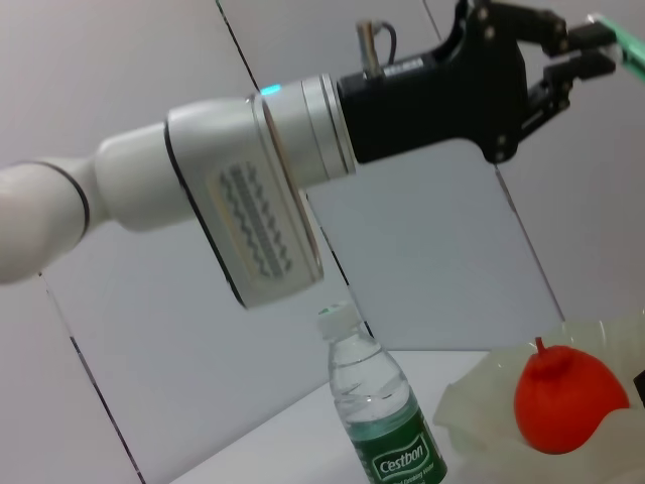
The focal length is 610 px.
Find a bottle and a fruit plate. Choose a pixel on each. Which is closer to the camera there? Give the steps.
Bottle: pixel (388, 425), depth ~ 45.0 cm
Fruit plate: pixel (474, 404), depth ~ 53.6 cm
Depths: 45.0 < 53.6
Closer: bottle
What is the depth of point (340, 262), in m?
0.995
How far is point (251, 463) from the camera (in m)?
0.770
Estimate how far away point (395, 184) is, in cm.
79.6
